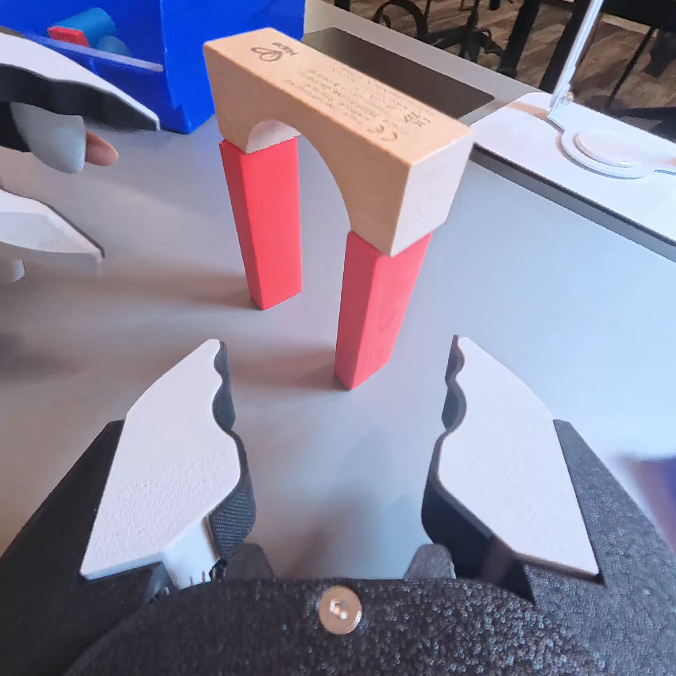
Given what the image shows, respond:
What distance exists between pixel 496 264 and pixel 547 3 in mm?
4868

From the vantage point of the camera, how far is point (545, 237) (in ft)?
0.891

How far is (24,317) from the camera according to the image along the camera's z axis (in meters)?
0.199

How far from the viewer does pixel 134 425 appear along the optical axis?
0.280 ft

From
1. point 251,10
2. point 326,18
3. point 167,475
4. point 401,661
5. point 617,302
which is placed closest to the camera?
point 401,661

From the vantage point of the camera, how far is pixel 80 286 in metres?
0.214

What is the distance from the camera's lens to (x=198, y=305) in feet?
0.695

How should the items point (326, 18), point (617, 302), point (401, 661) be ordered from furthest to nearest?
point (326, 18) → point (617, 302) → point (401, 661)

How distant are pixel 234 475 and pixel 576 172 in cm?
38.1

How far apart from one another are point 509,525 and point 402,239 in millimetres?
80

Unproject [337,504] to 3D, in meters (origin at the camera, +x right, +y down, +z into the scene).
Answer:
(0.000, 0.074, 0.151)

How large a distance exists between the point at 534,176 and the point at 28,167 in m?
0.408

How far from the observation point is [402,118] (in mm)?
102

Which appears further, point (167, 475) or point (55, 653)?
point (167, 475)

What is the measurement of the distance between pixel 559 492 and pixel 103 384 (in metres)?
0.195

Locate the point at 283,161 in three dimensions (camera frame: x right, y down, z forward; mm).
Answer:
(-23, -73, 155)

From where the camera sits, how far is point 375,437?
0.170 metres

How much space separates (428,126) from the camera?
0.327 feet

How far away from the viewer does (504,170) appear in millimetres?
323

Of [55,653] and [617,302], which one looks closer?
[55,653]

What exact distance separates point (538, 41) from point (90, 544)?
395.1cm

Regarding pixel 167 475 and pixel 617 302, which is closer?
pixel 167 475

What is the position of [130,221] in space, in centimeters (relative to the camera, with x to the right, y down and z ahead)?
(-14.3, -7.9, 25.2)
